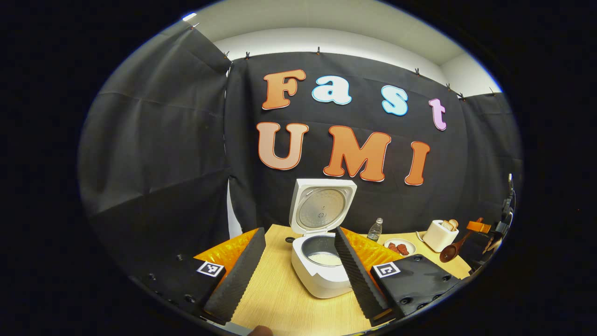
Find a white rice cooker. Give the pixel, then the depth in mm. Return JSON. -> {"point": [322, 276], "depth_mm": 259}
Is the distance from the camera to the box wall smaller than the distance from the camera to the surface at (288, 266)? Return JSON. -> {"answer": null}
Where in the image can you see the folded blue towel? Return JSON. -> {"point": null}
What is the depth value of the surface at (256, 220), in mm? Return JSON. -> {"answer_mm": 1037}
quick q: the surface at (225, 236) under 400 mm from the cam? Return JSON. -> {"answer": false}
